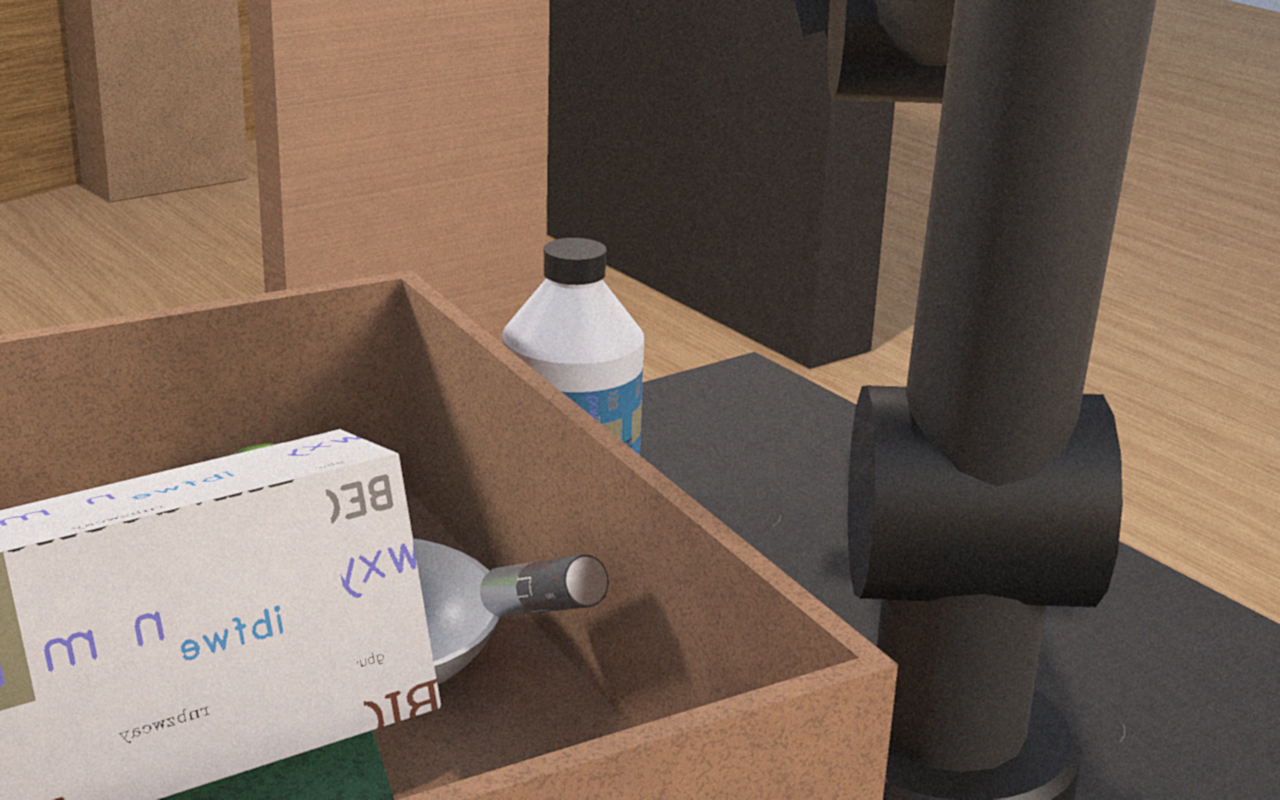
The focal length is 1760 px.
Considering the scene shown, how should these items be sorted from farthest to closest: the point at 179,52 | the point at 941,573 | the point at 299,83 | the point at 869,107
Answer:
the point at 179,52, the point at 869,107, the point at 299,83, the point at 941,573

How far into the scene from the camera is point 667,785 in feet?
1.772

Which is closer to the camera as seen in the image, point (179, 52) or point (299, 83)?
point (299, 83)

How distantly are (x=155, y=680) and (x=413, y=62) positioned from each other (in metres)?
1.570

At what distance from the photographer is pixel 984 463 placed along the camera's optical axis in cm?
60.6

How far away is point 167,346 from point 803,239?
1.907 m

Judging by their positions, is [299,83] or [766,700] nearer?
[766,700]

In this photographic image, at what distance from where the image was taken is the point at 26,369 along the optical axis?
795 millimetres

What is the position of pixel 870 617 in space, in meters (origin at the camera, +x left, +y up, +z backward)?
(-0.108, -0.102, -0.827)

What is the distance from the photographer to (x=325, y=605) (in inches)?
24.88

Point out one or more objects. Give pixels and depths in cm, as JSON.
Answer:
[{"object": "battery", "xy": [545, 586], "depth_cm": 70.3}]

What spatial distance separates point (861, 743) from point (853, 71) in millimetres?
345

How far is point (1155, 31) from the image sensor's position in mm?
4988

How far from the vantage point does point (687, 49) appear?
278.4 cm

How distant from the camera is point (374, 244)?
7.050 ft

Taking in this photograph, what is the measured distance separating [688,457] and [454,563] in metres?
0.211

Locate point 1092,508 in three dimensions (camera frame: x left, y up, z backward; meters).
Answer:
(-0.156, -0.037, -0.608)

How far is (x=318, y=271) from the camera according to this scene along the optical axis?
2115 mm
